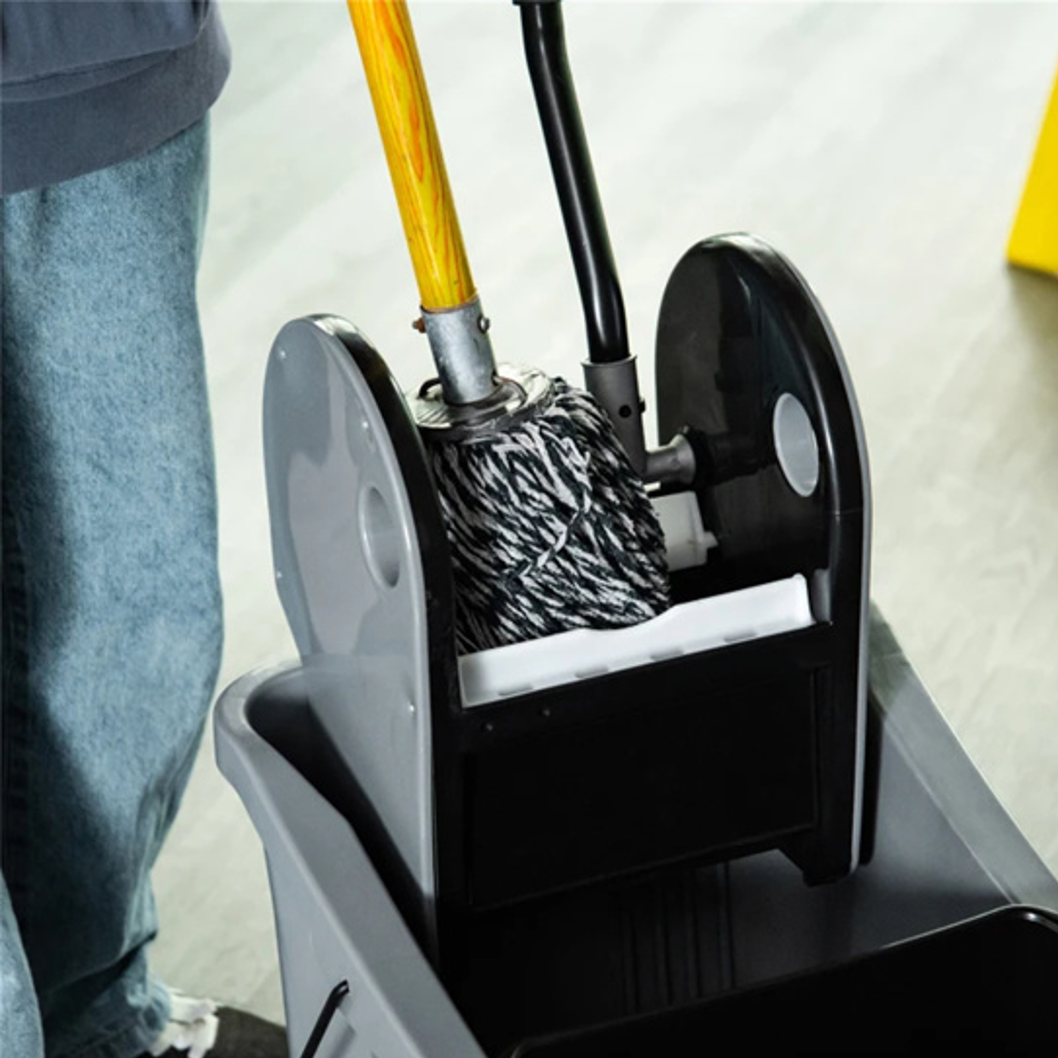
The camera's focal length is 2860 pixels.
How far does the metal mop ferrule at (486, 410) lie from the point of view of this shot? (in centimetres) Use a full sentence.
The metal mop ferrule at (486, 410) has a depth from the camera of 186.0 cm.
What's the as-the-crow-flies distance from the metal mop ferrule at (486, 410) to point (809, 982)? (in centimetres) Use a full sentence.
The segment joining the metal mop ferrule at (486, 410) and point (809, 982) has a length of 42.7 cm.
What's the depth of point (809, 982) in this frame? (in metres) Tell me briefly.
The depth of point (809, 982) is 1.731 m.
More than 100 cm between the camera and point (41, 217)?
yes
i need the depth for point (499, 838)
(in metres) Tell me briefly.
The distance from the camera to point (499, 838) is 1.864 m.
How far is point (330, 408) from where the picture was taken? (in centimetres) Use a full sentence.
Relative to the camera, point (330, 408) sits at a depth of 181.0 cm.
